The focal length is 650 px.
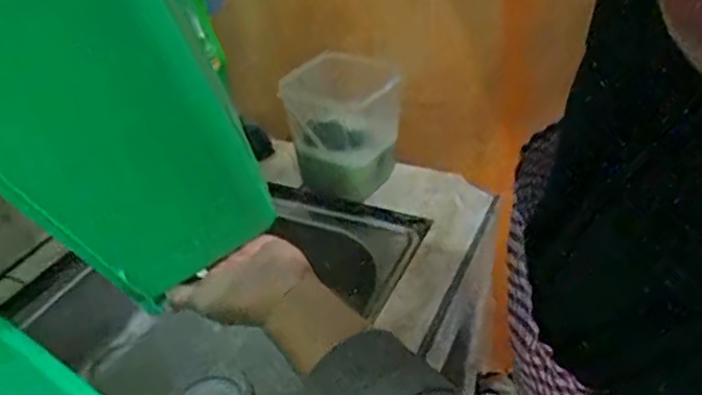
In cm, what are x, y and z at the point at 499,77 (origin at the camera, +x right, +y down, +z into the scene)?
(24.6, -19.8, 107.9)

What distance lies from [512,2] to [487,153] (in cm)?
25.7

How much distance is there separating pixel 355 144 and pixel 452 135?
1.023ft

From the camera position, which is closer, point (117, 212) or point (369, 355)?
point (369, 355)

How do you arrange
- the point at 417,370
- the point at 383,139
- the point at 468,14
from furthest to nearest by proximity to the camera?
the point at 468,14, the point at 383,139, the point at 417,370

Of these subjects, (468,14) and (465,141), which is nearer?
(468,14)

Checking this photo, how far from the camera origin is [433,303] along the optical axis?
699 millimetres

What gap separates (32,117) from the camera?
574 millimetres

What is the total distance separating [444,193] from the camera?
84.3 cm

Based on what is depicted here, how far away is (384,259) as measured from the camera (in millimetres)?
889

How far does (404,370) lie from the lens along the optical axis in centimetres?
38.8

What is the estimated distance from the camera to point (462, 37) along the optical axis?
1000 millimetres

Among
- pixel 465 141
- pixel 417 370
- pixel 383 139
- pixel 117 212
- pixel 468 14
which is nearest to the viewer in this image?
pixel 417 370

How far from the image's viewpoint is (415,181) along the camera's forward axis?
2.903 feet

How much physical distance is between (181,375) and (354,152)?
14.17 inches

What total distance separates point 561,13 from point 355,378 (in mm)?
863

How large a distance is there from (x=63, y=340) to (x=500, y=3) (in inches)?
31.44

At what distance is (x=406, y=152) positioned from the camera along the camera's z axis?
1066 millimetres

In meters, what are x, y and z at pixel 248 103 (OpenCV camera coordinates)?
(-0.164, -0.149, 1.040)

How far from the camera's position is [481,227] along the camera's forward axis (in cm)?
80.3

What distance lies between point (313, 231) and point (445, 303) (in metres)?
0.230

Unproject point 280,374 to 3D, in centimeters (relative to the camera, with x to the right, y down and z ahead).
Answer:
(-9.0, 22.6, 83.1)

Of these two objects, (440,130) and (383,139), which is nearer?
(383,139)
